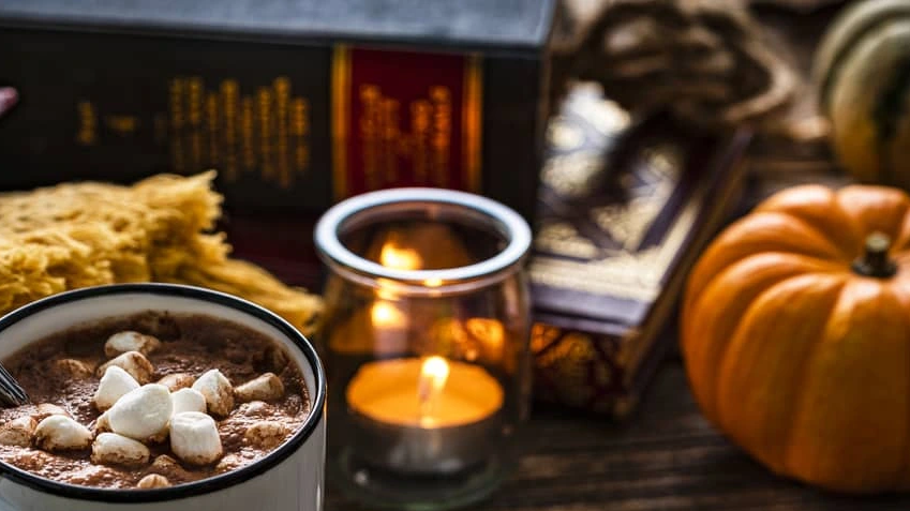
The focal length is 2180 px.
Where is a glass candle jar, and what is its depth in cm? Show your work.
Pixel: (423, 346)
Endpoints: (423, 189), (423, 510)
Apparent size = 510 - 189 = 321 px
True size ≈ 9.5 cm
Depth = focal length × true size / apparent size = 2180 × 9.5 / 321 = 64.5 cm
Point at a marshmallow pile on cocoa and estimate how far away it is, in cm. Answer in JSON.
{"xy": [152, 414], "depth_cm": 49.6}
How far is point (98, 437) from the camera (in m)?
0.498
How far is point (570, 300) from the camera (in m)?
0.678
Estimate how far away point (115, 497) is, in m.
0.472
